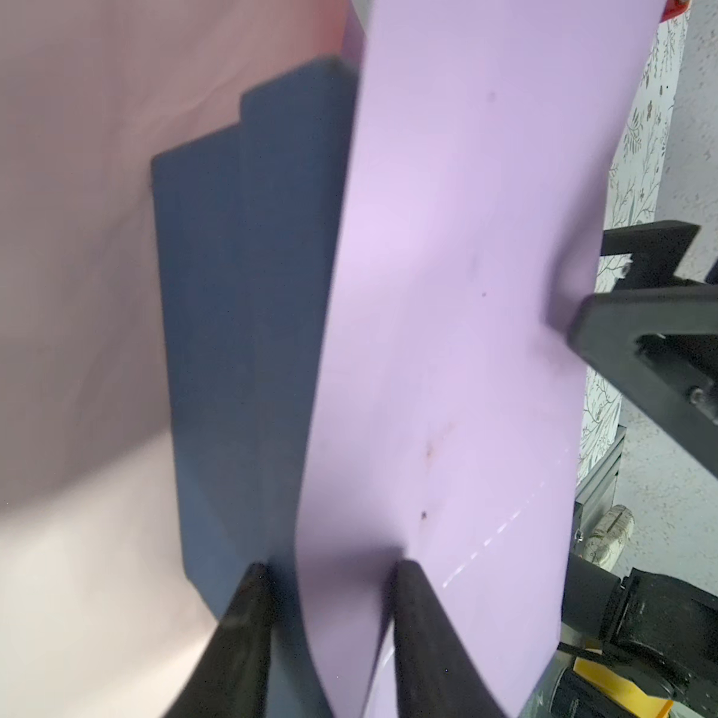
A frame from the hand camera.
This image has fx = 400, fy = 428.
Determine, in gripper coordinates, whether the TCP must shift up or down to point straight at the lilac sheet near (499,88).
up
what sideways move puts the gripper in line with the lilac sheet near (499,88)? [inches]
1.1 in right
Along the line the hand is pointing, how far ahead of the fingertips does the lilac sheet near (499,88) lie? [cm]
1.5 cm
